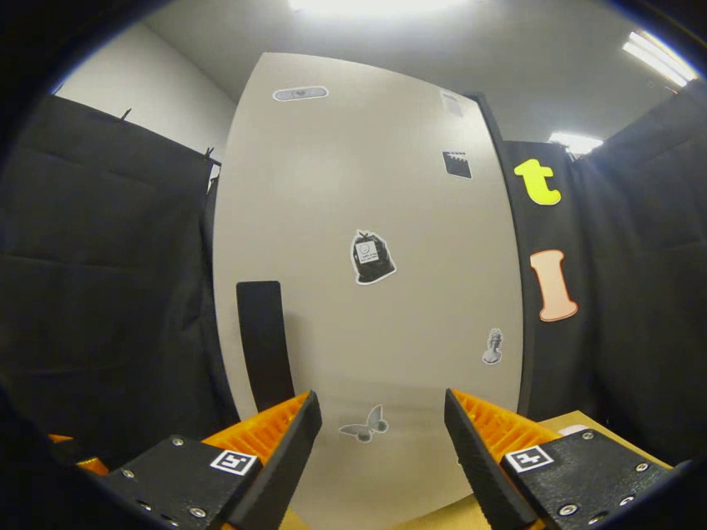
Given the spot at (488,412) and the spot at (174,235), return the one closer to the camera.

Closer: the spot at (488,412)

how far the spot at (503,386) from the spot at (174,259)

They're about 102.1 centimetres apart.

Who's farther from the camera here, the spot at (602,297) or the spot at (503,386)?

The spot at (602,297) is farther.

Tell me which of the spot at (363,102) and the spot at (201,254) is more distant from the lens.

The spot at (201,254), I'd say.

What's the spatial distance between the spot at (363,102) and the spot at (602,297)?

I'd say 107.3 centimetres.

